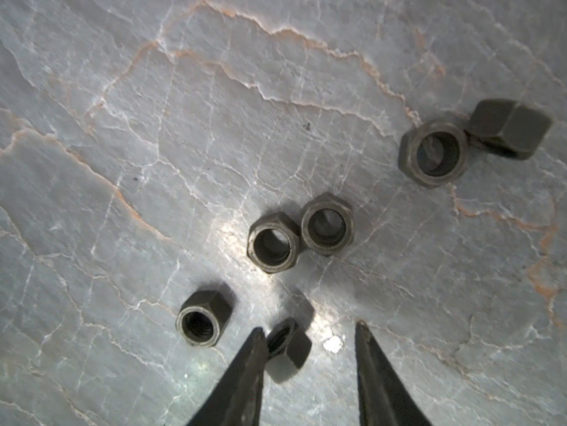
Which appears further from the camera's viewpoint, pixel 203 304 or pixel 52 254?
pixel 52 254

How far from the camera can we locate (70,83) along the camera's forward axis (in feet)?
0.360

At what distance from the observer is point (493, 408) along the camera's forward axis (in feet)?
0.355

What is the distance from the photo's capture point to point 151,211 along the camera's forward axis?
11.6cm

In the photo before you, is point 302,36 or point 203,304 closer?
point 302,36

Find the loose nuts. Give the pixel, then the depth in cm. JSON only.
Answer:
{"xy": [273, 243], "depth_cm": 10.8}

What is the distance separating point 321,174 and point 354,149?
0.016 m

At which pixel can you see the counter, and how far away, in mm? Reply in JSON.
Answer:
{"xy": [144, 147], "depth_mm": 110}

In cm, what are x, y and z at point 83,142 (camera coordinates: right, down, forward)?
(-8.9, -2.9, 11.5)

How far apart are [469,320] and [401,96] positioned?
0.312ft

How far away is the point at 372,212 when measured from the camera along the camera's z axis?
0.321 feet

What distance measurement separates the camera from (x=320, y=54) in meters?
0.089

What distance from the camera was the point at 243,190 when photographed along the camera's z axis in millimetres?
106

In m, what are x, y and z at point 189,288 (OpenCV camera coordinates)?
(-0.045, 0.034, 0.122)

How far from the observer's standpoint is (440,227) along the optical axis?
9.4cm

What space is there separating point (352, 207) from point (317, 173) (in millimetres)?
20

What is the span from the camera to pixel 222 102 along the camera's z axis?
0.100 metres

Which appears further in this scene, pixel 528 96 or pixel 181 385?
pixel 181 385

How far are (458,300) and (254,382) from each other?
0.090 metres
